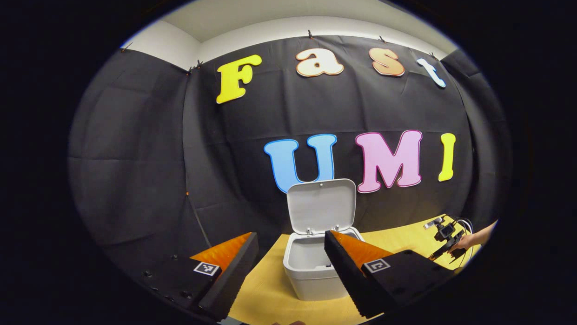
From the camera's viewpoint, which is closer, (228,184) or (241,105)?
(241,105)

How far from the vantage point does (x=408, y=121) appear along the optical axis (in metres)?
0.527

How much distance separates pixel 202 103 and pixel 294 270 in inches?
39.94

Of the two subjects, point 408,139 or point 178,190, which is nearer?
point 408,139

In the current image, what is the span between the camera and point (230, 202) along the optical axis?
82.0cm

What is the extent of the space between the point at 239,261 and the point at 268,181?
2.272 feet

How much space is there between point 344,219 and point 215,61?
121.8 cm

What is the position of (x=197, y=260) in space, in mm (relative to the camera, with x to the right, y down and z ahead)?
(-64, 79, 68)

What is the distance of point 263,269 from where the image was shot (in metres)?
0.563

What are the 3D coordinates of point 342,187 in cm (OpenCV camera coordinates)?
(15.2, 8.0, 39.2)

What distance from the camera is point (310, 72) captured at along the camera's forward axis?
0.633m

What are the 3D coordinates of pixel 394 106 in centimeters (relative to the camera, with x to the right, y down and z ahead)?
(51.4, -31.0, 54.1)

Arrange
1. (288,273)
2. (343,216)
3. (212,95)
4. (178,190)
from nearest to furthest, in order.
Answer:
(288,273) < (343,216) < (178,190) < (212,95)

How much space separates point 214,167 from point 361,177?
0.785 meters

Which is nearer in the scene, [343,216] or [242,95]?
[343,216]

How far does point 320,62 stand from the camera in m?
0.610

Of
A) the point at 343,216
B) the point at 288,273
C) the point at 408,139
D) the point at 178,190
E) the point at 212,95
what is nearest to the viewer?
the point at 288,273

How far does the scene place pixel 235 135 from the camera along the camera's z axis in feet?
2.465

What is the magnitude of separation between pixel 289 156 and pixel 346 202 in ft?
1.288

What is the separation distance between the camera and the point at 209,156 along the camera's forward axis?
77.2cm

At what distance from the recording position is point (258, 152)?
74.8 cm

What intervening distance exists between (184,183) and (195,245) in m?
0.435

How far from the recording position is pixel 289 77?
654 mm
